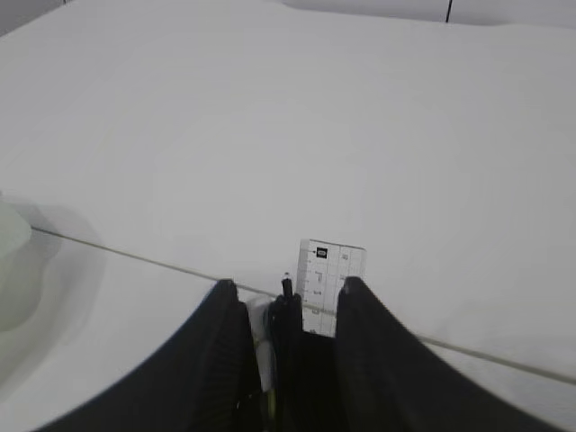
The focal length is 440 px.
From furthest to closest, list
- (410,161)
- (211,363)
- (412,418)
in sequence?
(410,161) > (211,363) > (412,418)

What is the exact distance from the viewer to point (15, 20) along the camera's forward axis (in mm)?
991

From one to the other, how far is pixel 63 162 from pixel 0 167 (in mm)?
68

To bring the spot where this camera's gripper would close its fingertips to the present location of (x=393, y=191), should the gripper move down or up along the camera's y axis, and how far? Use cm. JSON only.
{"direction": "up", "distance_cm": 3.3}

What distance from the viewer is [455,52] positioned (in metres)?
0.62

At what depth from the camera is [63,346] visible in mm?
324

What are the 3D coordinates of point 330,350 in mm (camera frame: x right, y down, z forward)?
(19, 70, 204)

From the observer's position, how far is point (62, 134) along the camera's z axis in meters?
0.52

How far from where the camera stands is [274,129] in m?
0.51

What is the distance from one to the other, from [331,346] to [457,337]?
0.15m

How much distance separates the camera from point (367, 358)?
8.5cm

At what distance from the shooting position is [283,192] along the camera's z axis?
430 mm

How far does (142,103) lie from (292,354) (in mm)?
453

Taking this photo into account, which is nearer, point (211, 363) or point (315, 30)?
point (211, 363)

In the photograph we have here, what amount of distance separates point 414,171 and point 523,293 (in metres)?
0.15

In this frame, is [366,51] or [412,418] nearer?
[412,418]

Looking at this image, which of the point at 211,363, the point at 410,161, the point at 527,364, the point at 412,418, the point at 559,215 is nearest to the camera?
the point at 412,418

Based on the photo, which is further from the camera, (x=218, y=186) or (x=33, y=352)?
(x=218, y=186)

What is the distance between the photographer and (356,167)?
17.73 inches

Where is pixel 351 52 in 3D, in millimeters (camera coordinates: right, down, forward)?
(89, -211, 637)

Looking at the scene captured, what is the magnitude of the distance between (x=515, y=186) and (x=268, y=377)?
32.3 centimetres

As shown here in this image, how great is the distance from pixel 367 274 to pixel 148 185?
0.777 ft

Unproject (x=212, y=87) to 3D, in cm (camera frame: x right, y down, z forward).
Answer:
(-10.2, -14.8, 58.6)

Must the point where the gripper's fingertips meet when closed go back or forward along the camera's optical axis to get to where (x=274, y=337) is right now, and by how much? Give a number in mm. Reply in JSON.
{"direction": "forward", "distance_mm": 75}

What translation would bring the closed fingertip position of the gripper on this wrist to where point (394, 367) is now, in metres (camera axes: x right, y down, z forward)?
(0.019, 0.003, -0.045)

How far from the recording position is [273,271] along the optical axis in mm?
361

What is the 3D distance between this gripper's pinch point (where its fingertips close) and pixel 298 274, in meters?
0.08
